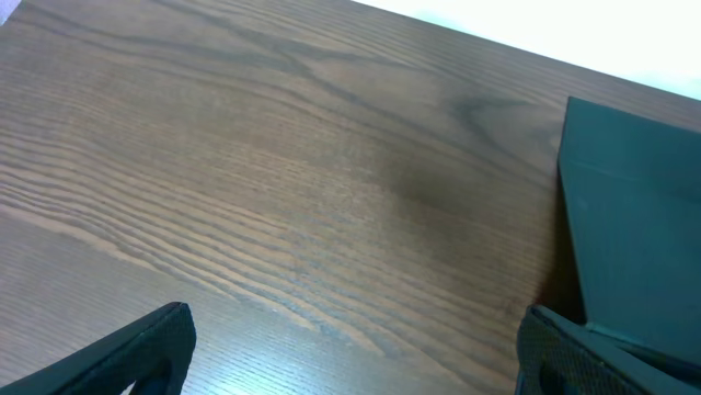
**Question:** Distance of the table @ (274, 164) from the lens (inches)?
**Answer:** ~13.9 inches

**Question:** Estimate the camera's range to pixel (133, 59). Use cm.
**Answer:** ~38.7 centimetres

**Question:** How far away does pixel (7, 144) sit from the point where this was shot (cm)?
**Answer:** ~35.6 centimetres

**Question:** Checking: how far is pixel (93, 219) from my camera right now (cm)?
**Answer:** ~33.5 centimetres

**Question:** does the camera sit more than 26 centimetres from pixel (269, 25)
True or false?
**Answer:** True

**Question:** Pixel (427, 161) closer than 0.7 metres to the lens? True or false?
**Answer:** True

